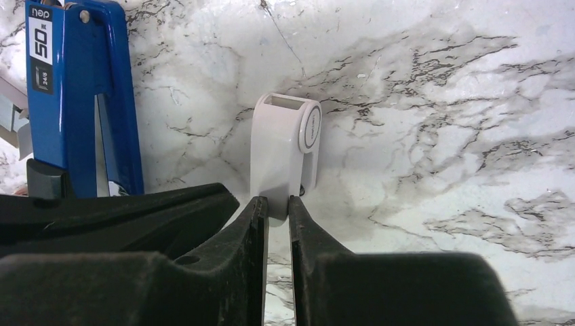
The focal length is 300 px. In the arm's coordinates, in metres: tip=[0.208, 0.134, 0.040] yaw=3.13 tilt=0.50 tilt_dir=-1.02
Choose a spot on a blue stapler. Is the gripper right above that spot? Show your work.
Blue stapler: at (81, 88)
Going straight down, the gripper lands at: (295, 172)
Gap right in the picture ≈ -0.107 m
Gap up in the picture ≈ 0.053 m
Picture right, in the arm's axes = (cos(yaw), sin(yaw)) = (cos(3.13), sin(3.13)) = (-1.000, 0.012)
Picture up, in the arm's axes = (-sin(yaw), cos(yaw)) = (-0.012, -1.000)
Move = gap right × picture right + gap up × picture up = -0.107 × (-1.000, 0.012) + 0.053 × (-0.012, -1.000) = (0.106, -0.054) m
Target = tip + move = (0.208, 0.134) + (0.106, -0.054) = (0.314, 0.080) m
Distance to move = √(0.106² + (-0.054)²) = 0.119 m
Lined up (within 0.02 m)? 0.119 ≥ 0.02, so no
